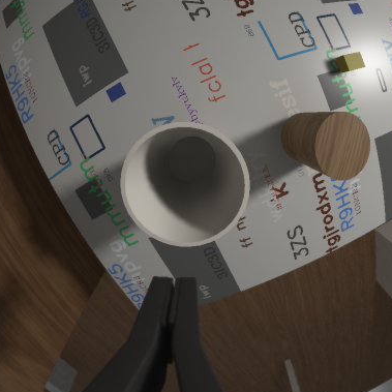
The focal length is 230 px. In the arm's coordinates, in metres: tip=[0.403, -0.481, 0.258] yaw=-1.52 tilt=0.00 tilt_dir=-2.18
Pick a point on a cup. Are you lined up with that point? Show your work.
Cup: at (185, 184)
Going straight down, the gripper lands at: (194, 180)
Offset right in the picture ≈ -0.009 m
Offset up in the picture ≈ -0.003 m
Picture right, in the arm's axes = (cos(yaw), sin(yaw)) = (cos(-1.52), sin(-1.52)) = (0.051, -0.999)
Picture up, in the arm's axes = (-sin(yaw), cos(yaw)) = (0.999, 0.051)
Move = offset right × picture right + offset up × picture up = -0.009 × (0.051, -0.999) + (-0.003) × (0.999, 0.051) = (-0.003, 0.009) m
New position = tip + move = (0.403, -0.481) + (-0.003, 0.009) = (0.400, -0.472) m
Length of the move = √((-0.003)² + 0.009²) = 0.009 m
Lined up (within 0.02 m)? 0.009 < 0.02, so yes
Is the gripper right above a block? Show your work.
Block: at (349, 62)
Going straight down, the gripper lands at: (194, 180)
Offset right in the picture ≈ 0.165 m
Offset up in the picture ≈ 0.140 m
Picture right, in the arm's axes = (cos(yaw), sin(yaw)) = (cos(-1.52), sin(-1.52)) = (0.051, -0.999)
Picture up, in the arm's axes = (-sin(yaw), cos(yaw)) = (0.999, 0.051)
Move = offset right × picture right + offset up × picture up = 0.165 × (0.051, -0.999) + 0.140 × (0.999, 0.051) = (0.148, -0.158) m
New position = tip + move = (0.403, -0.481) + (0.148, -0.158) = (0.551, -0.639) m
Length of the move = √(0.148² + (-0.158)²) = 0.216 m
Lined up (within 0.02 m)? 0.216 ≥ 0.02, so no
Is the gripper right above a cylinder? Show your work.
Cylinder: at (328, 143)
Going straight down, the gripper lands at: (194, 180)
Offset right in the picture ≈ 0.103 m
Offset up in the picture ≈ 0.050 m
Picture right, in the arm's axes = (cos(yaw), sin(yaw)) = (cos(-1.52), sin(-1.52)) = (0.051, -0.999)
Picture up, in the arm's axes = (-sin(yaw), cos(yaw)) = (0.999, 0.051)
Move = offset right × picture right + offset up × picture up = 0.103 × (0.051, -0.999) + 0.050 × (0.999, 0.051) = (0.055, -0.100) m
New position = tip + move = (0.403, -0.481) + (0.055, -0.100) = (0.458, -0.581) m
Length of the move = √(0.055² + (-0.100)²) = 0.114 m
Lined up (within 0.02 m)? 0.114 ≥ 0.02, so no
